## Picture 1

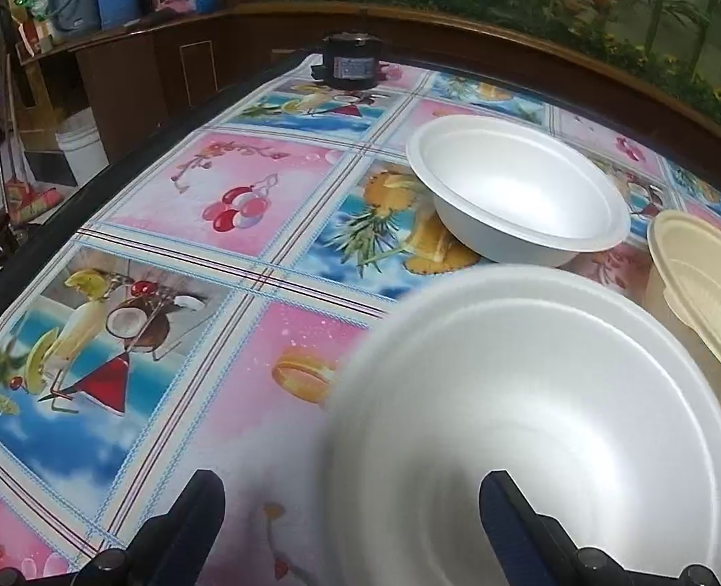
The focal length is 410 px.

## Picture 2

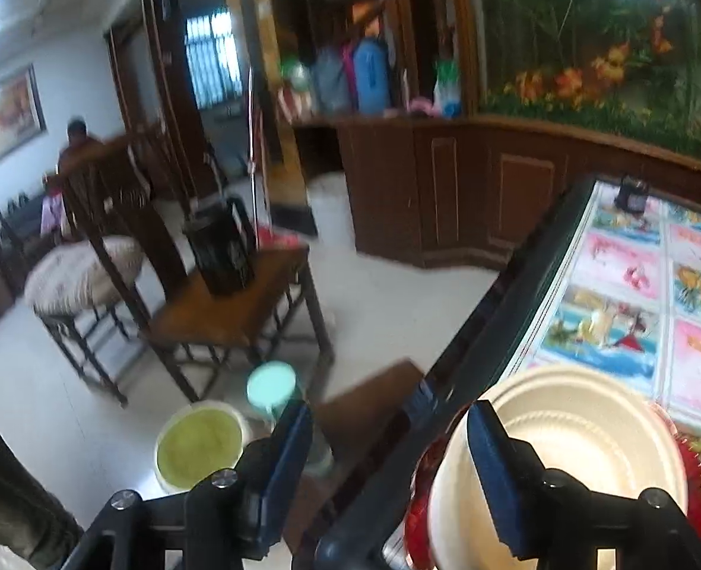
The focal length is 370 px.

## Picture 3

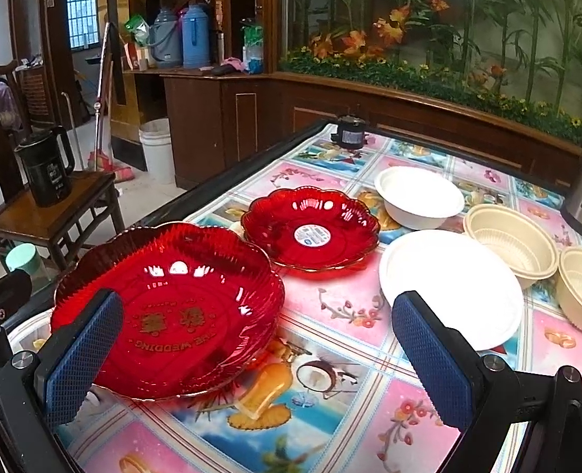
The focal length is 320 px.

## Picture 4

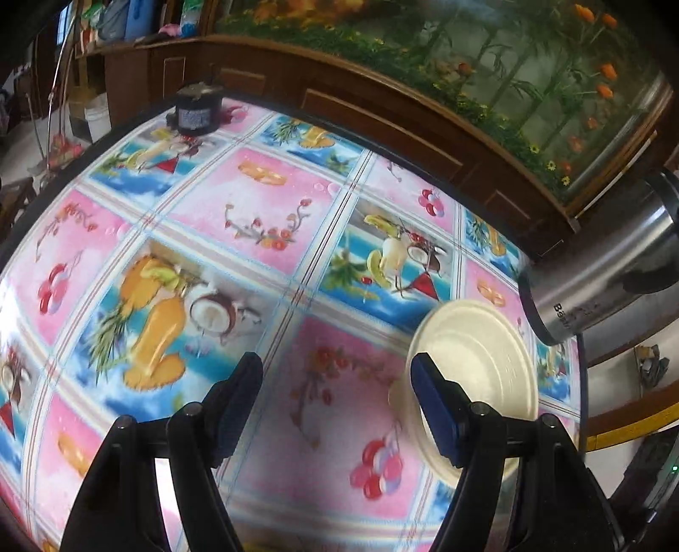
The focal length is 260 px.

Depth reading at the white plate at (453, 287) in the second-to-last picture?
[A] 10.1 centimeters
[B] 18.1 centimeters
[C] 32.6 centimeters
C
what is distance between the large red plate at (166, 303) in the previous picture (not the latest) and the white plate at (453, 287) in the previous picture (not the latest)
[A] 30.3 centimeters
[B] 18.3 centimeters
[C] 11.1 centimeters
A
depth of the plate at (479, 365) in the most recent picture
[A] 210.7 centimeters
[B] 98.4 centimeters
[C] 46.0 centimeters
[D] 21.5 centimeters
D
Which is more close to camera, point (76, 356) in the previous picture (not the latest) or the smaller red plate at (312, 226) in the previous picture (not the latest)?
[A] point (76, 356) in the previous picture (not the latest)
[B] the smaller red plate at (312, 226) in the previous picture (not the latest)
A
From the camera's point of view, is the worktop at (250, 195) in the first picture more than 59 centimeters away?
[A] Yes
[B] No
B
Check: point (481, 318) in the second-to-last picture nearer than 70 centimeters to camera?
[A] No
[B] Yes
B
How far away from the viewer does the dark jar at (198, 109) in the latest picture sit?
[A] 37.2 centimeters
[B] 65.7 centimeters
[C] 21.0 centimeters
C
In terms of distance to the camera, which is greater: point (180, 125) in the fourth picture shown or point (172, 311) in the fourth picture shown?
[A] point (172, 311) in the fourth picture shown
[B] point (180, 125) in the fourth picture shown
B
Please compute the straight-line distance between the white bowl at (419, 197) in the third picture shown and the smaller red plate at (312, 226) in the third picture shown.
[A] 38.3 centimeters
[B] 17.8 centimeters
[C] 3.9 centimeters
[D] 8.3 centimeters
B
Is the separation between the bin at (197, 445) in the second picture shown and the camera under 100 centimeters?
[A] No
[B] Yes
B
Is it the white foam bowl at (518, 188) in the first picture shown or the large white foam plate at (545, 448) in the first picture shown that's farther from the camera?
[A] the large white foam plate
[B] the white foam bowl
B
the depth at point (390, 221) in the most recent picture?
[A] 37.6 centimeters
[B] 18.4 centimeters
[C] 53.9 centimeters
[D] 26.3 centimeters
D
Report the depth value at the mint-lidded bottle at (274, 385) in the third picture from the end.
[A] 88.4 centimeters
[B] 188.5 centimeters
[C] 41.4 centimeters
C
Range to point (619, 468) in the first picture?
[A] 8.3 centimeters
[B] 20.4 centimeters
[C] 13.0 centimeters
C
